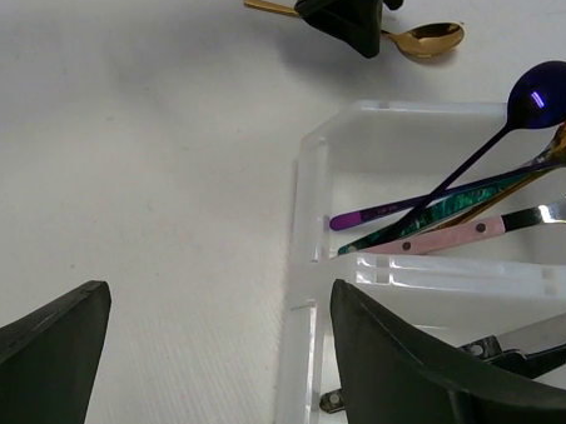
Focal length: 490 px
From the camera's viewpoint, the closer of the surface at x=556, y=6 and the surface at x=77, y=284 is the surface at x=77, y=284.
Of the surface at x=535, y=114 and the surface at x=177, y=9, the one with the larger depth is the surface at x=177, y=9.
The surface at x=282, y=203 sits 396 mm from the camera.
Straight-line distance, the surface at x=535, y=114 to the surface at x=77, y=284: 346 mm.
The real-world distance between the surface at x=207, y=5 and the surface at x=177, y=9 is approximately 31 mm.
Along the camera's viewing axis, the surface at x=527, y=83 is 328 mm out.
